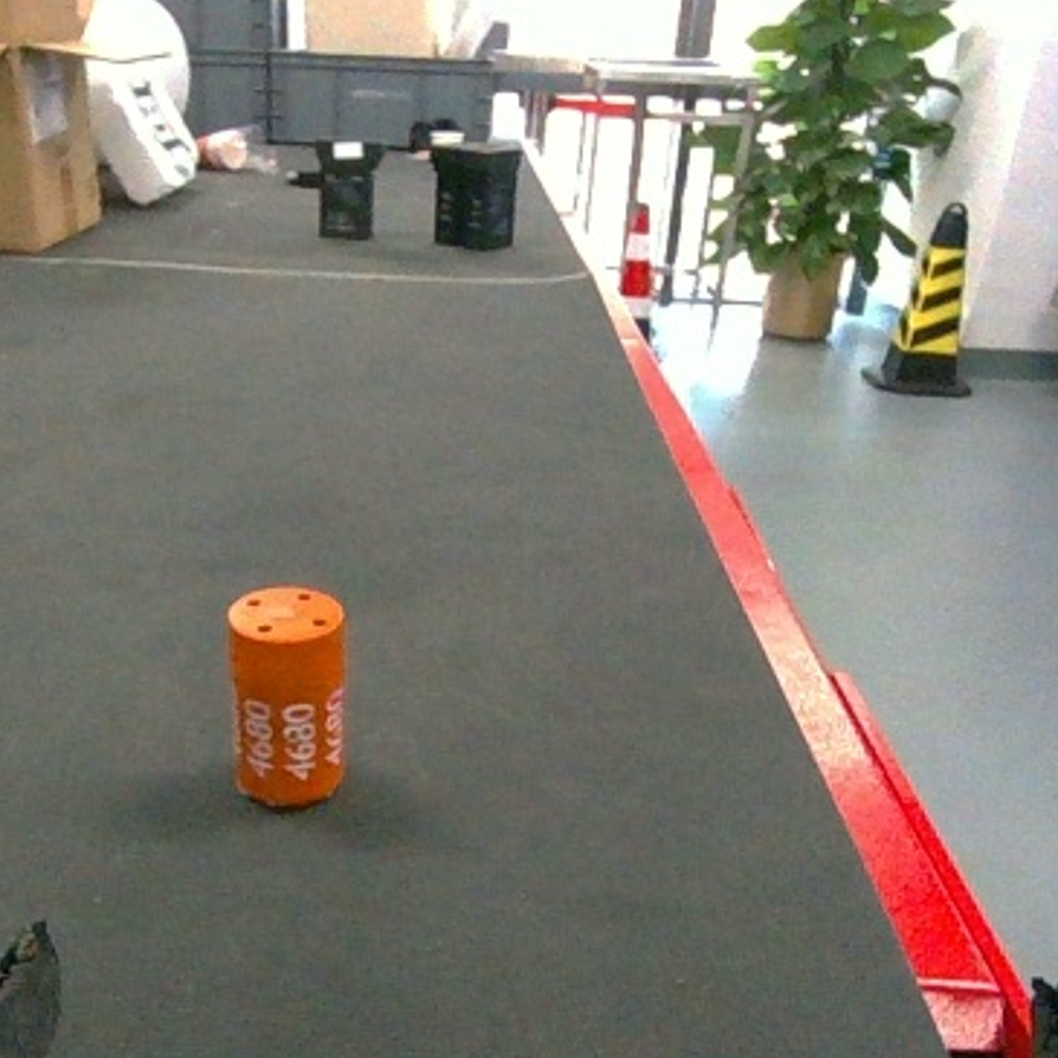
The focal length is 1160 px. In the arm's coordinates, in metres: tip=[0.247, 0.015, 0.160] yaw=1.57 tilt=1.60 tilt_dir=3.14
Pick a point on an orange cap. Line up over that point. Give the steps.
Orange cap: at (288, 700)
Spot straight below the gripper: below the image
Gap right in the image ≈ -0.058 m
Gap up in the image ≈ 0.302 m
Image right, in the arm's axes = (cos(yaw), sin(yaw)) = (cos(1.57), sin(1.57)) = (0.001, 1.000)
Image up, in the arm's axes = (-sin(yaw), cos(yaw)) = (-1.000, 0.001)
Move = gap right × image right + gap up × image up = -0.058 × (0.001, 1.000) + 0.302 × (-1.000, 0.001) = (-0.302, -0.058) m
New position = tip + move = (0.247, 0.015) + (-0.302, -0.058) = (-0.055, -0.043) m
Length of the move = √((-0.302)² + (-0.058)²) = 0.308 m
Lined up to begin with (within 0.02 m)? 0.308 ≥ 0.02, so no
